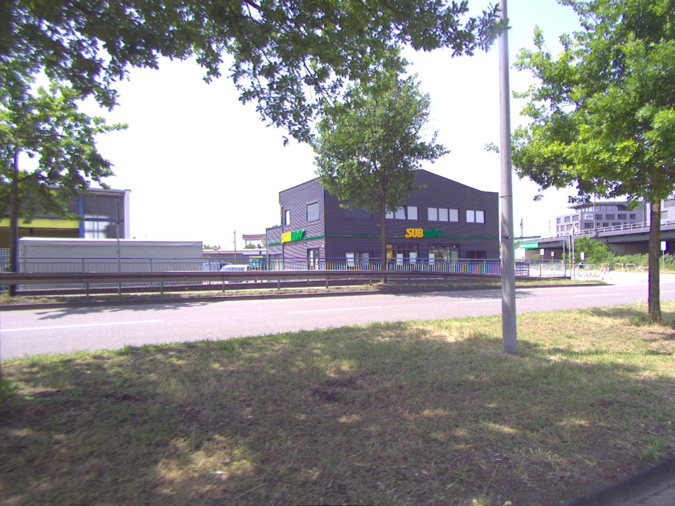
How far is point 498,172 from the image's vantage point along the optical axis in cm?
607

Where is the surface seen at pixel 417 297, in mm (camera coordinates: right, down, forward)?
(2651, 1407, 13650)

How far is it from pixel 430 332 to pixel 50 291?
10370 millimetres

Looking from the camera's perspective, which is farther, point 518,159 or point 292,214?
point 292,214

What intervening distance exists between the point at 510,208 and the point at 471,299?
24.7ft

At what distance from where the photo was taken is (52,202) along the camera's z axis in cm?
1268

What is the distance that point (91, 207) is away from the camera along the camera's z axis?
81.9ft

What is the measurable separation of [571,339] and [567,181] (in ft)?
13.3

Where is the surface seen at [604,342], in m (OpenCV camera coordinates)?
(4.17, 1.34, 6.45)

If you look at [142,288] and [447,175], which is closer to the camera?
[142,288]

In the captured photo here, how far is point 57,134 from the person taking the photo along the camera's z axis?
41.1ft

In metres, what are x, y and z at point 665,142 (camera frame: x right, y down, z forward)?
(5.06, -1.63, 6.41)

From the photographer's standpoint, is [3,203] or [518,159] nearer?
[518,159]

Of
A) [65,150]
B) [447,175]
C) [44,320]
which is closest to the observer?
[44,320]

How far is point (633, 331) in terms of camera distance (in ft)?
25.0

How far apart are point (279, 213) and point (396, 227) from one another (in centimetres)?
956

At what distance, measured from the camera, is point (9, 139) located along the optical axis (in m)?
10.8

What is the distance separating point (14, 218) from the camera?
75.2 feet

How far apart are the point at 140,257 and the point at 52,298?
533 cm

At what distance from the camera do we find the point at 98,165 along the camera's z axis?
11.9 metres

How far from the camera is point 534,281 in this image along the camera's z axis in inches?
802

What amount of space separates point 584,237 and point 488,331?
247 ft

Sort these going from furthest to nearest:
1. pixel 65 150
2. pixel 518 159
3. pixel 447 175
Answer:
pixel 447 175 > pixel 65 150 > pixel 518 159
